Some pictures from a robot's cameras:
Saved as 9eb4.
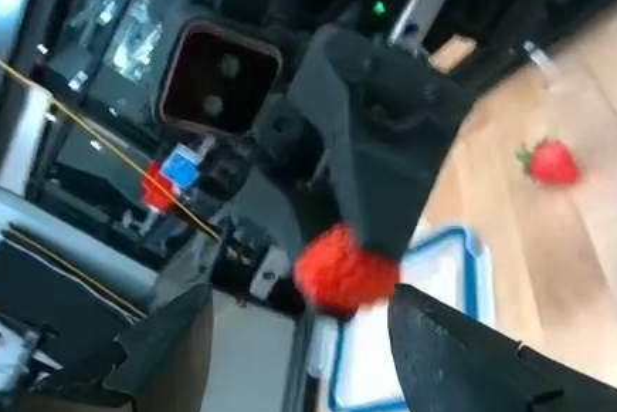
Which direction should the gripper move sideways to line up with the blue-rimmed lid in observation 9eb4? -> right
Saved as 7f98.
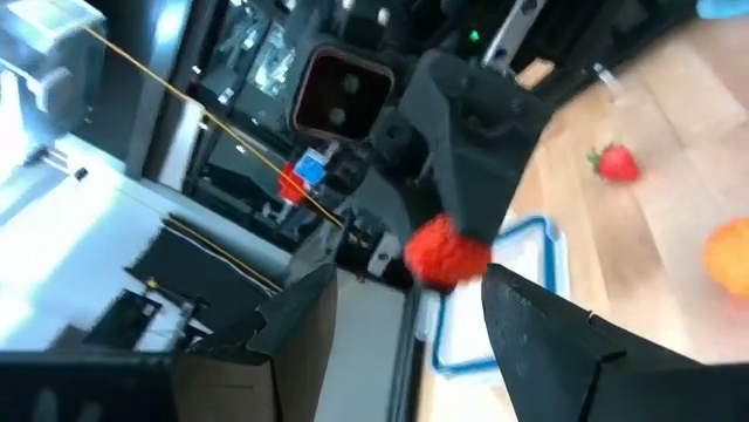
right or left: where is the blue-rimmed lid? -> right
